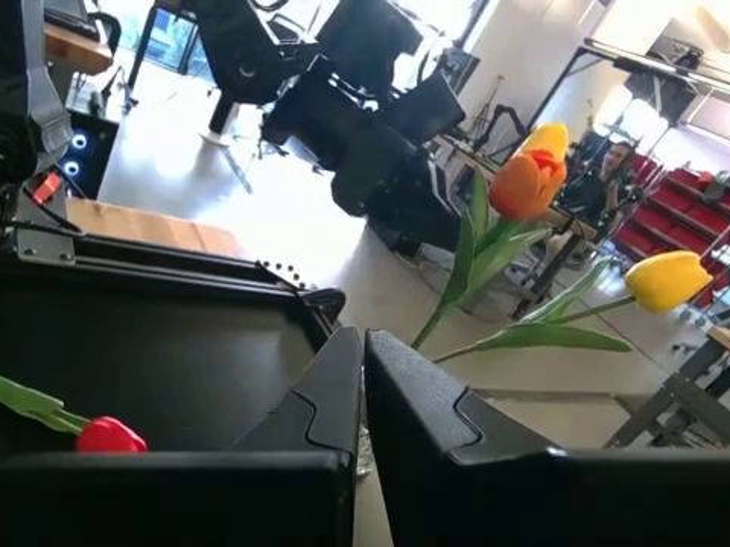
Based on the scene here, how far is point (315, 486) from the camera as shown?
0.112ft

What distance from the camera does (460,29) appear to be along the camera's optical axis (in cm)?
401.5

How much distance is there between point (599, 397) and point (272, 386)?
3.183 m

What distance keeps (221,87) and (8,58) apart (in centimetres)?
17.0

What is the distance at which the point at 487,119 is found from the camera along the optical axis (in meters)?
3.992

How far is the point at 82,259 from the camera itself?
484 mm

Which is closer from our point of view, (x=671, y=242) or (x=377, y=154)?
(x=377, y=154)

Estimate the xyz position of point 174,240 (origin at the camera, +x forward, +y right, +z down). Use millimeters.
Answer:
(638, -254, -43)

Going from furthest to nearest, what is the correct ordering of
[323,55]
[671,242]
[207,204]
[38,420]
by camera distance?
[671,242]
[207,204]
[323,55]
[38,420]

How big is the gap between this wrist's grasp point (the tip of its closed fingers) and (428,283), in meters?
3.380

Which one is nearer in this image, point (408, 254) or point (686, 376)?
point (686, 376)

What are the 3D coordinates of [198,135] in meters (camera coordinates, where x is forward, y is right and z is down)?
(3.760, -1.305, -1.076)

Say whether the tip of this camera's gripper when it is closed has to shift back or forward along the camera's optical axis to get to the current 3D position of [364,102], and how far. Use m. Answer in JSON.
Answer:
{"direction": "forward", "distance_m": 0.291}

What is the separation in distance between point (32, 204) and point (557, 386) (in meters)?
3.043

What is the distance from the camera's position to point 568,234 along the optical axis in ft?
11.247

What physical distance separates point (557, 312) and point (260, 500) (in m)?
0.357

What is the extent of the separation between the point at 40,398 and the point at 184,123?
12.706ft

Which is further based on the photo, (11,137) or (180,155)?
(180,155)

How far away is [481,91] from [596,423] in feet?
8.450

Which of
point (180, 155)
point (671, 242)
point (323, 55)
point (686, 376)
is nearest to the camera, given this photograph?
point (323, 55)

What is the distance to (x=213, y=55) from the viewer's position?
1.219ft

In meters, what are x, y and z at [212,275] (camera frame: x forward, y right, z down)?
(0.584, -0.185, 0.003)

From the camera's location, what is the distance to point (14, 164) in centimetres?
38.5

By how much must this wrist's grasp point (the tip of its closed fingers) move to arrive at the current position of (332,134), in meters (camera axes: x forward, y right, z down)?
(0.287, -0.028, -0.130)

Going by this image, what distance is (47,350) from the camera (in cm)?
39.4

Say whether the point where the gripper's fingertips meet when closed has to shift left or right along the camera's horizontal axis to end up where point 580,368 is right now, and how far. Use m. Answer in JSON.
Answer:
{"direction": "right", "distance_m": 1.437}

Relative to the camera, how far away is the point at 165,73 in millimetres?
4036
